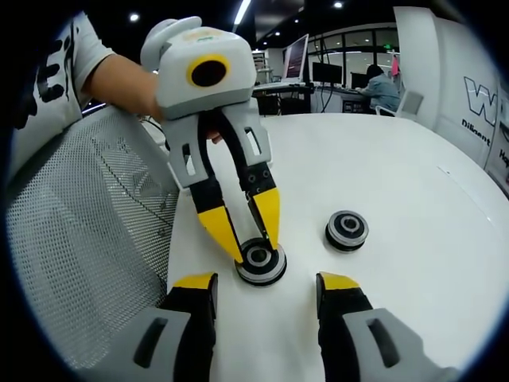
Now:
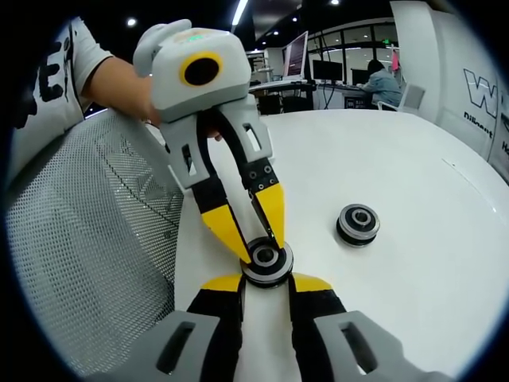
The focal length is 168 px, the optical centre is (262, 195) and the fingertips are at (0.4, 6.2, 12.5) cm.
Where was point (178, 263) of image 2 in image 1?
[171, 262]
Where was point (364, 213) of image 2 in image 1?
[353, 220]
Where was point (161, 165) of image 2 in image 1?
[156, 163]
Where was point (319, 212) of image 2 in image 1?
[310, 216]
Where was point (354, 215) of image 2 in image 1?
[343, 221]
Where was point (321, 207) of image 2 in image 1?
[313, 211]
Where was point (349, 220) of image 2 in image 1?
[338, 227]
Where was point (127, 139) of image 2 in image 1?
[124, 137]
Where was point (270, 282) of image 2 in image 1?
[262, 281]
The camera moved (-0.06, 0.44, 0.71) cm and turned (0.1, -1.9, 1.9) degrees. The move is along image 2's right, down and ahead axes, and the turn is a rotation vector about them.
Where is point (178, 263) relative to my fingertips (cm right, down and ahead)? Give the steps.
Same point in image 1: (171, 262)
Lens distortion: too large to triangulate
Depth by eye ~ 14.5 cm
Right of the camera ~ -8.5 cm
Down from the camera ~ 6.8 cm
Offset = (right, down, depth) - fingertips = (-8.5, 6.8, 14.5) - (0.4, 6.2, 12.5) = (-8.9, 0.6, 2.0) cm
Between the fingers? no
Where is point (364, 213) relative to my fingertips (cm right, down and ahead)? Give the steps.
Same point in image 1: (353, 220)
Lens distortion: too large to triangulate
Depth by eye ~ 13.6 cm
Right of the camera ~ 9.6 cm
Down from the camera ~ 1.7 cm
Offset = (right, down, depth) - fingertips = (9.6, 1.7, 13.6) - (0.4, 6.2, 12.5) = (9.2, -4.5, 1.1) cm
Between the fingers? no
